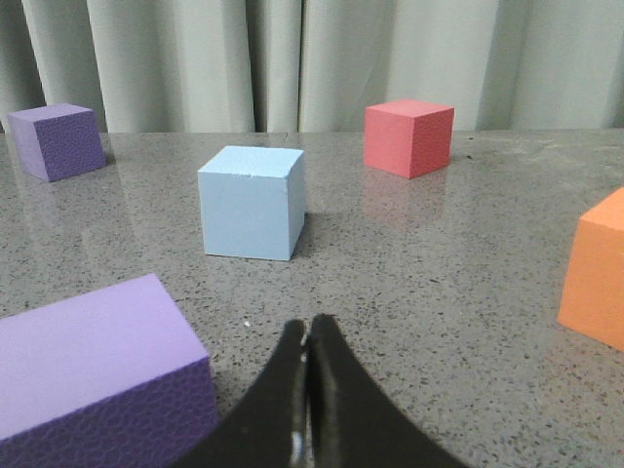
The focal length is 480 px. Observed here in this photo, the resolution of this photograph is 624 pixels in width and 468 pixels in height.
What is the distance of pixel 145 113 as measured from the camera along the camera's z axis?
0.646 metres

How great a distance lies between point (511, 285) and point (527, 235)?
7.4cm

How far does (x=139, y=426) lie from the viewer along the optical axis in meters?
0.145

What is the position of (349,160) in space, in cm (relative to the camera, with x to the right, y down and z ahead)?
(4.3, -6.7, 51.5)

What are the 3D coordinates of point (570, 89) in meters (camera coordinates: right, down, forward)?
(0.328, -0.167, 0.606)

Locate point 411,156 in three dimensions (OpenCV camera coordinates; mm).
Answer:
(96, -62, 449)

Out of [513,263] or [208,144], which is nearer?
[513,263]

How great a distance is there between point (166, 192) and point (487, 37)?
1.344ft

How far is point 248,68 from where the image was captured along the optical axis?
23.90 inches

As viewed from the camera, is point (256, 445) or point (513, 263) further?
point (513, 263)

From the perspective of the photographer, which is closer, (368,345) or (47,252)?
(368,345)

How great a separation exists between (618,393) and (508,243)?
14.1 centimetres

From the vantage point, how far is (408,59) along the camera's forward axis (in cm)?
61.6

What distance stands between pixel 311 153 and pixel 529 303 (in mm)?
316

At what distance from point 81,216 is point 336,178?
227mm

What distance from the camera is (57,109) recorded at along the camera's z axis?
0.485 meters

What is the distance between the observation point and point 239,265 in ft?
1.052

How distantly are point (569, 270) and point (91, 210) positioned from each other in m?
0.355

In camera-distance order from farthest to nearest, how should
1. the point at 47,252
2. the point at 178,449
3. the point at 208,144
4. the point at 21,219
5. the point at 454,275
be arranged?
1. the point at 208,144
2. the point at 21,219
3. the point at 47,252
4. the point at 454,275
5. the point at 178,449

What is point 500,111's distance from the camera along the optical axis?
627 mm

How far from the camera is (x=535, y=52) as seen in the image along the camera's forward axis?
1.974 feet

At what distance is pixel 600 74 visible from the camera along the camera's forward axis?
0.589 metres

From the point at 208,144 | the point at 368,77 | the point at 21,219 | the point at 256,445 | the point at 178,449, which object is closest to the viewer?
the point at 256,445
